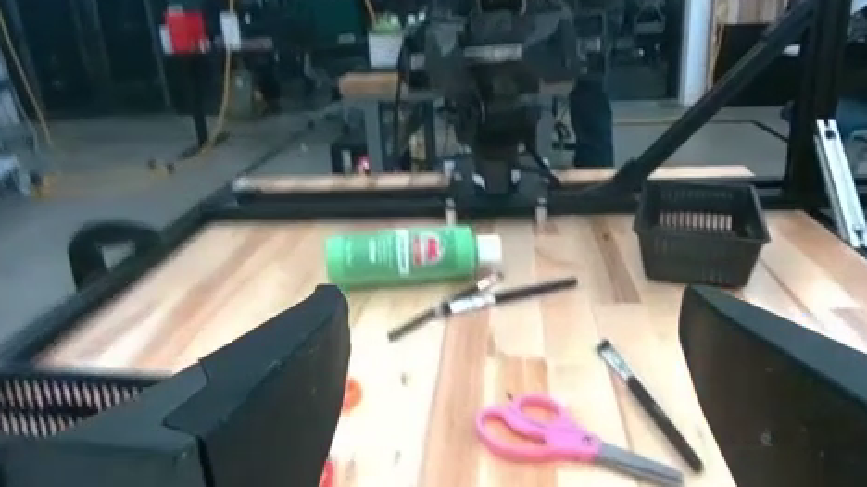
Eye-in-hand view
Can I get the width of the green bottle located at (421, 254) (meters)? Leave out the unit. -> 0.051
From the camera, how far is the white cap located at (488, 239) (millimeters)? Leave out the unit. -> 572
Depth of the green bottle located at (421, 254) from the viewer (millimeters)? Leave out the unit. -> 550
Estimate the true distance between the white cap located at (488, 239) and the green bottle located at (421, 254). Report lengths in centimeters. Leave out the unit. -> 6.7
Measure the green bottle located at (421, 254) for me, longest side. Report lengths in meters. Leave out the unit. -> 0.162
